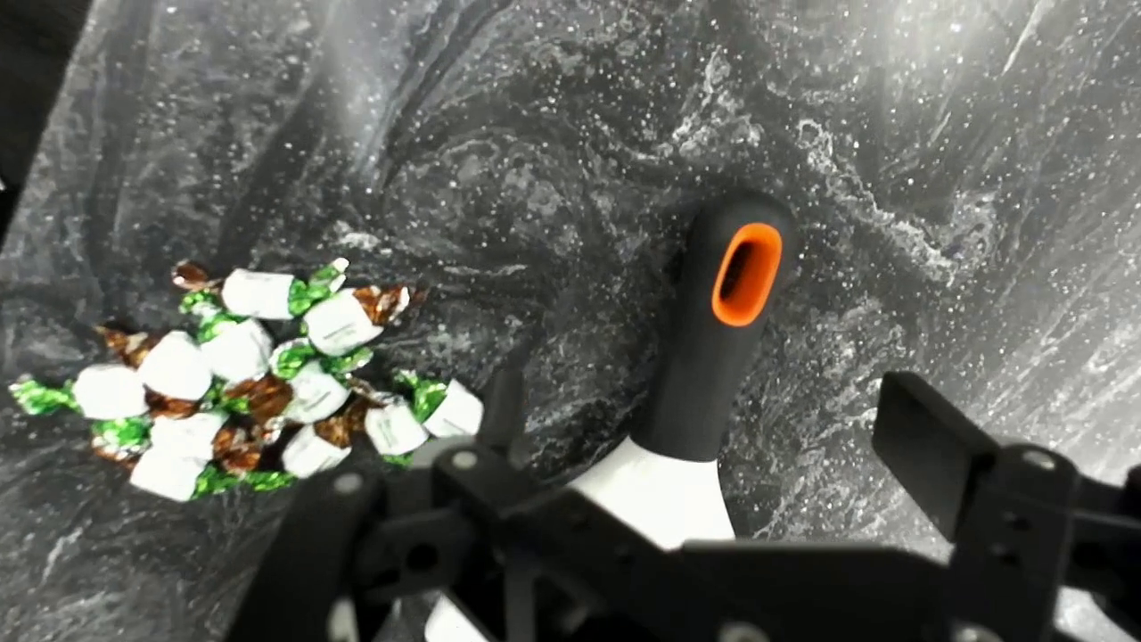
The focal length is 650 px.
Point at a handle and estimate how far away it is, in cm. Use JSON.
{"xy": [742, 233], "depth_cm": 21.5}
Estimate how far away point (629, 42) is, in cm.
21.0
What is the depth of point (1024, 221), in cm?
25.6
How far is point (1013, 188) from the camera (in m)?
0.25
